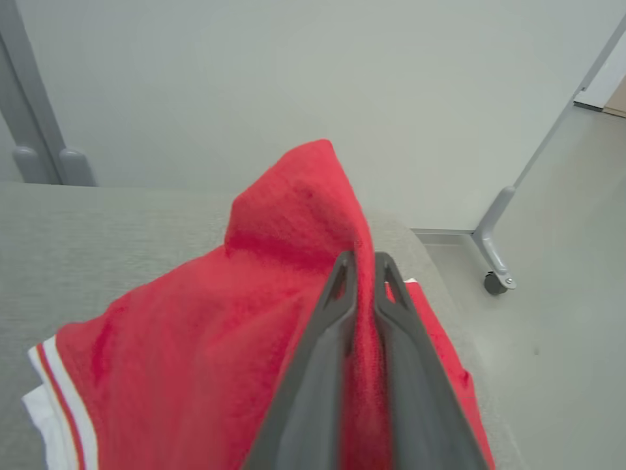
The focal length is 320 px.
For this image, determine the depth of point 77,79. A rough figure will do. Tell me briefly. By my estimate, point 77,79 is 21 inches from the camera.
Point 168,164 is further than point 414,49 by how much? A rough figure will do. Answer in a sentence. From the viewpoint, point 168,164 is farther than point 414,49 by approximately 4 inches.
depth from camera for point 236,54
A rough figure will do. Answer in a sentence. From where the picture was taken, point 236,54 is about 20 inches away.
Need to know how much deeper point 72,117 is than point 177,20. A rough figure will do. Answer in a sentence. Taking point 177,20 as the reference, point 72,117 is farther away by 3 inches.
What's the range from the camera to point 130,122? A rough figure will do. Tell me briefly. Along the camera's viewing axis, point 130,122 is 23 inches out.
